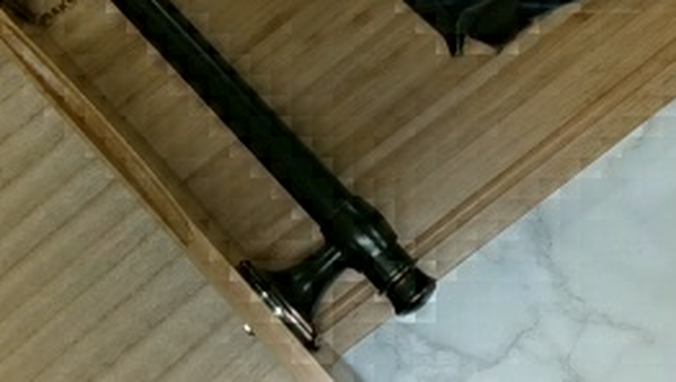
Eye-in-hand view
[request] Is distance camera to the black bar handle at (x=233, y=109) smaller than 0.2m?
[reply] no
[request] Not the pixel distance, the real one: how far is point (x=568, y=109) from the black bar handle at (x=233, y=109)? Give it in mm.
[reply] 177mm
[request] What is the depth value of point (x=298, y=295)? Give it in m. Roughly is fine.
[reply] 0.35m
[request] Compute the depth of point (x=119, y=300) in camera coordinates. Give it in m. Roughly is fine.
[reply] 0.43m
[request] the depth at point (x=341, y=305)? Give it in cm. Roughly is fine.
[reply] 42cm
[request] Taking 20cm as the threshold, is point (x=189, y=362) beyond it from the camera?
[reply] yes
